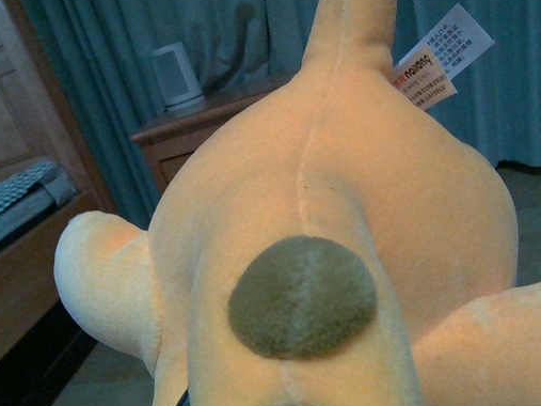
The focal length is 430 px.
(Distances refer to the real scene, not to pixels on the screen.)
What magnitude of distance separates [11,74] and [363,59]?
3.600 feet

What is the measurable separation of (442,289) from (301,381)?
0.201ft

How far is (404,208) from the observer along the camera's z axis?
11.2 centimetres

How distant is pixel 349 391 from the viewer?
65mm

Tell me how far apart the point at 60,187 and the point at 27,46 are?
334mm

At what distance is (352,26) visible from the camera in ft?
0.51

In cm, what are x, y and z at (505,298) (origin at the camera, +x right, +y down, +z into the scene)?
(6.2, 2.5, 11.4)

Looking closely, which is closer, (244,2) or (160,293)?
(160,293)

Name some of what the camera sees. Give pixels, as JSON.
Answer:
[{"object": "plush toy", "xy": [327, 182]}, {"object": "white tag", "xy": [441, 57]}]

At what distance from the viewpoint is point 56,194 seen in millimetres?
961

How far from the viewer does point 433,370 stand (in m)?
0.10

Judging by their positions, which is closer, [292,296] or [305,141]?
[292,296]

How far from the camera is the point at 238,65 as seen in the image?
1.25 meters

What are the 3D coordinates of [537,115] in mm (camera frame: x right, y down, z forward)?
(726, -236, 1217)

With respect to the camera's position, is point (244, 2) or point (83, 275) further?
point (244, 2)

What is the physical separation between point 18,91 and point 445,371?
1.16 metres

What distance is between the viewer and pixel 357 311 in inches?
2.62

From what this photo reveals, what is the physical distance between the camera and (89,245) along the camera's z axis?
15.8 cm
